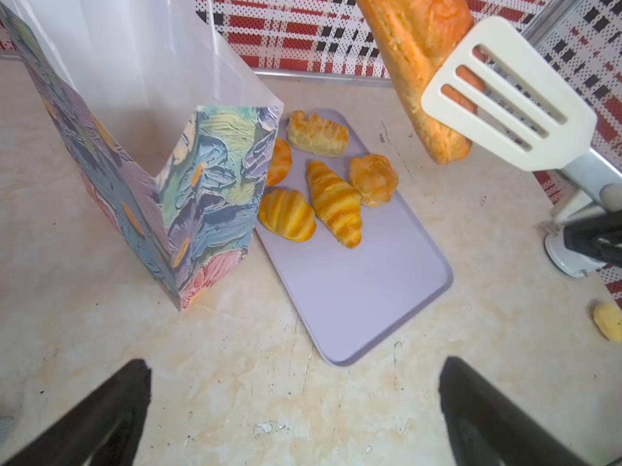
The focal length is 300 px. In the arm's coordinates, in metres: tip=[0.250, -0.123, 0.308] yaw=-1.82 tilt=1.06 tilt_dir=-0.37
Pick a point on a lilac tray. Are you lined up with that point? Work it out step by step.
Lilac tray: pixel (357, 291)
Spot straight below the gripper: (234, 406)
Offset right in the picture ≈ 0.166 m
Offset up in the picture ≈ 0.134 m
Picture right, in the arm's axes = (cos(yaw), sin(yaw)) = (cos(-1.82), sin(-1.82)) = (-0.247, -0.969)
Picture up, in the arm's axes = (-sin(yaw), cos(yaw)) = (0.969, -0.247)
Move = offset right · picture right + offset up · picture up = 0.166 · (-0.247, -0.969) + 0.134 · (0.969, -0.247) = (0.089, -0.194) m
Goal = tip + move = (0.250, -0.123) + (0.089, -0.194) = (0.339, -0.317) m
Distance to move = √(0.089² + (-0.194)²) = 0.213 m
Lined up (within 0.02 m)? 0.213 ≥ 0.02, so no
